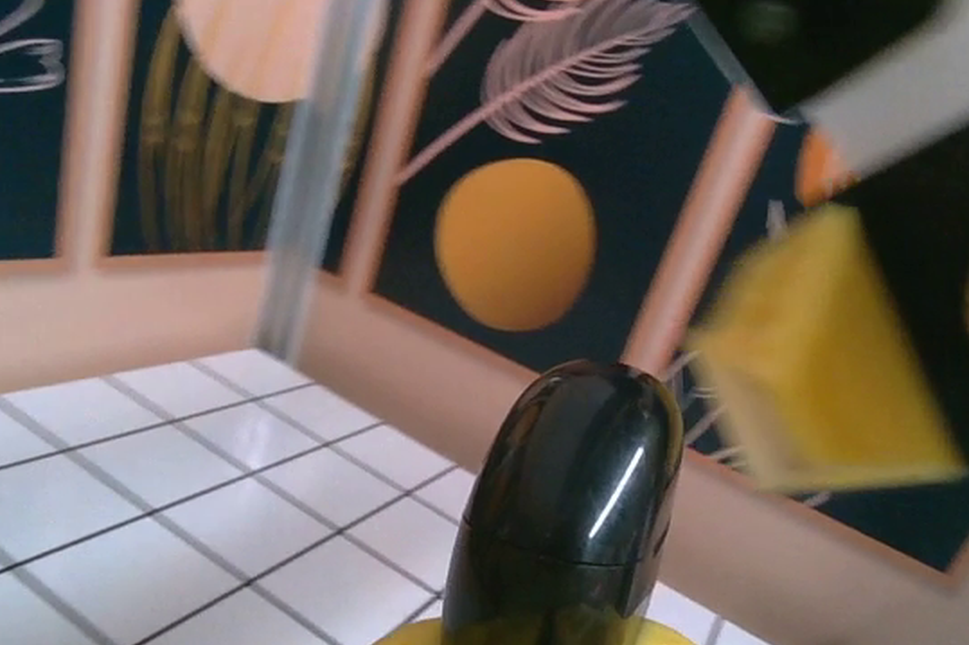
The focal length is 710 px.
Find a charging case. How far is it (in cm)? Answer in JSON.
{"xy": [561, 552], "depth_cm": 6.8}
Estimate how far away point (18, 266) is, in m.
0.576
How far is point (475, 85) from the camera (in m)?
0.721
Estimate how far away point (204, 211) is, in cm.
72.0
